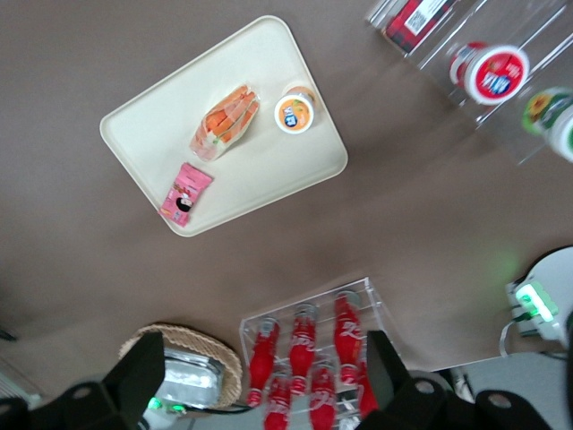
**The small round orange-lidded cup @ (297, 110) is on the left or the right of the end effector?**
right

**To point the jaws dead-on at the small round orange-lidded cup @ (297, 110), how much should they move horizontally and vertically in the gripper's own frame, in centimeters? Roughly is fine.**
2 centimeters to the right / 15 centimeters up

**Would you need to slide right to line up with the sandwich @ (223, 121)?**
no

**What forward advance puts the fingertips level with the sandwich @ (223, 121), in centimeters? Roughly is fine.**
~35 centimeters

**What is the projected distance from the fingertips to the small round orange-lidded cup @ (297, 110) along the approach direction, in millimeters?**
~339 millimeters

